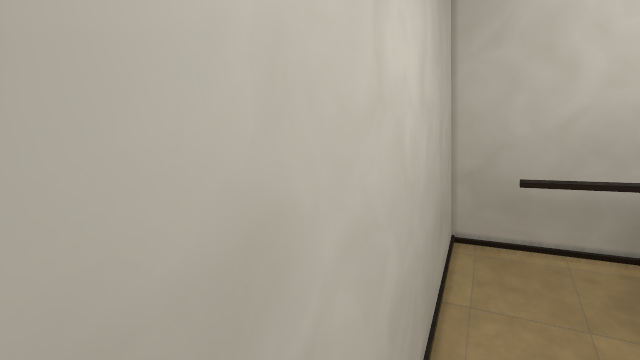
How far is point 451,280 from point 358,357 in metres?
1.720

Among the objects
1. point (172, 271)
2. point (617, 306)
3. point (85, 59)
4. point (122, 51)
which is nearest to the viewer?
point (85, 59)

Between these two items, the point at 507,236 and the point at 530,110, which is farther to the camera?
the point at 507,236

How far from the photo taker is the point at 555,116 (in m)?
2.082

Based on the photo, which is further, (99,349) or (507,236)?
(507,236)

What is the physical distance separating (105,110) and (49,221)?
0.309 ft

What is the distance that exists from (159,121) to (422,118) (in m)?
1.292

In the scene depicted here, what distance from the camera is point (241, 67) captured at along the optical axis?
0.389 metres

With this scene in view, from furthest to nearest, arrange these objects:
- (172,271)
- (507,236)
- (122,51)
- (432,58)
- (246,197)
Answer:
(507,236) → (432,58) → (246,197) → (172,271) → (122,51)

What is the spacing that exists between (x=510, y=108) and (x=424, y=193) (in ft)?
3.938

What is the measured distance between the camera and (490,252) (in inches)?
98.37

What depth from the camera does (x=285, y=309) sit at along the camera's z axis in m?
0.496

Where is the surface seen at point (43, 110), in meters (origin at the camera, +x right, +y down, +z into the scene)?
(-0.195, -0.049, 0.219)

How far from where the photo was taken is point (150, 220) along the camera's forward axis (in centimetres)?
29.2

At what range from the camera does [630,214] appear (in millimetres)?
2089

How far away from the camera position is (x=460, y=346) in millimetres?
1756

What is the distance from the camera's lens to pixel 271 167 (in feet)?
1.477

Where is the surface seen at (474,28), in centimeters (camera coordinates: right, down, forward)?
(105.0, -103.0, 211.0)

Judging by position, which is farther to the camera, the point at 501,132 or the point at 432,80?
the point at 501,132

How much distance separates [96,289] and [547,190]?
2.725m

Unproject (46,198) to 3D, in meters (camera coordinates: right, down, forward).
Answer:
(-0.196, 0.013, 0.223)

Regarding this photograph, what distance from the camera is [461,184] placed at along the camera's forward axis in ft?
8.303

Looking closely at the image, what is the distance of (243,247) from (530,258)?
2.643 meters
